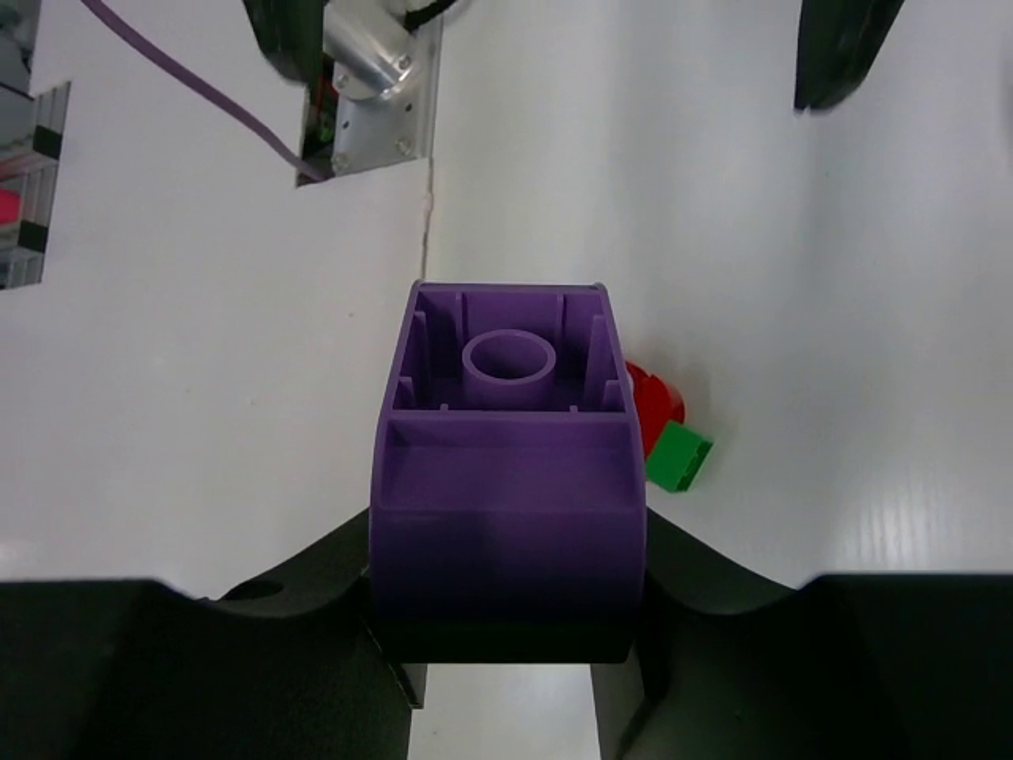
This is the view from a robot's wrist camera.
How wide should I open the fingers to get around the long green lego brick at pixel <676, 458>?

About 25 millimeters.

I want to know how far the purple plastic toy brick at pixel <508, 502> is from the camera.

About 72 millimeters.

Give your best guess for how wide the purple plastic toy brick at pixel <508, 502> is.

About 32 millimeters.

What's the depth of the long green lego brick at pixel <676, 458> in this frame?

About 303 millimeters.

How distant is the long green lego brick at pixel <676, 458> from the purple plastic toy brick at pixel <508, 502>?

About 245 millimeters.

